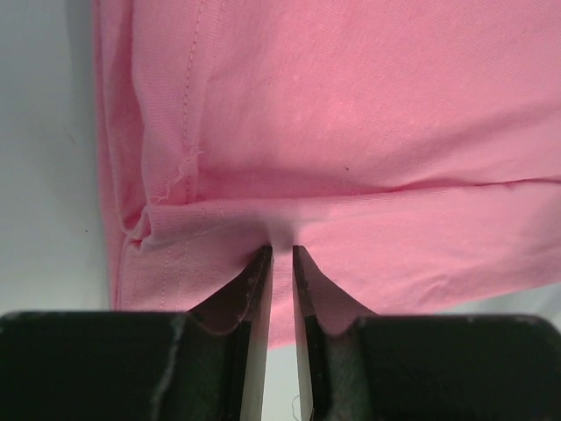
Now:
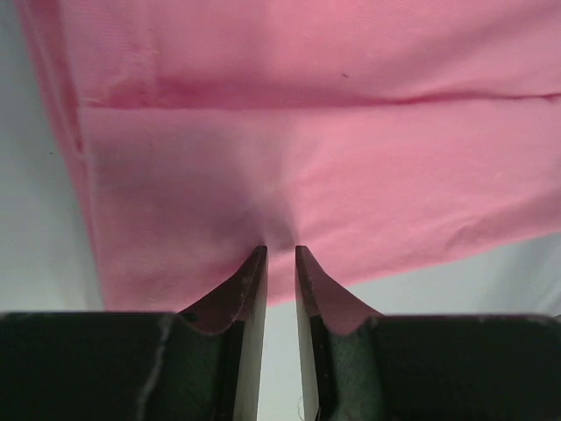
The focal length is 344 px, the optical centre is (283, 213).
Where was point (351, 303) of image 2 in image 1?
on the gripper
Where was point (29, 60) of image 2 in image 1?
[96, 153]
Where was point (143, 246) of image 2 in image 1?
[158, 300]
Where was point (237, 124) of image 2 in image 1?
[255, 203]
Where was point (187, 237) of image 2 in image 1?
[197, 293]
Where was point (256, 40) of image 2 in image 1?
[279, 141]
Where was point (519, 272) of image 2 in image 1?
hidden
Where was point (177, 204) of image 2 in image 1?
[194, 266]
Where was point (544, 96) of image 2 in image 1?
[504, 184]
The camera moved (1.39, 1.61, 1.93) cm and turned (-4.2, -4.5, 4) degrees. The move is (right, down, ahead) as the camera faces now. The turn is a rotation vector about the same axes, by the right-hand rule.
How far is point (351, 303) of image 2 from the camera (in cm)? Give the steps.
Same point in image 1: it moves with the camera, so can't triangulate
Depth ~ 8.5 cm
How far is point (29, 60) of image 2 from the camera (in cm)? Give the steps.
Same point in image 1: (96, 153)
Lens distortion: small
Without the rotation = (96, 153) rotated by (4.2, 4.5, -4) degrees = (123, 142)
Parallax in x = 123 - 29 = 94 px
Pixels from centre = 123 - 283 = -160 px
Depth = (focal length * move right - pixels from centre * move ahead) / parallax = (344 * 1.39 - (-160) * 1.93) / 94 = (478.16 - (-308.8)) / 94 = 786.96 / 94 = 8.4 cm
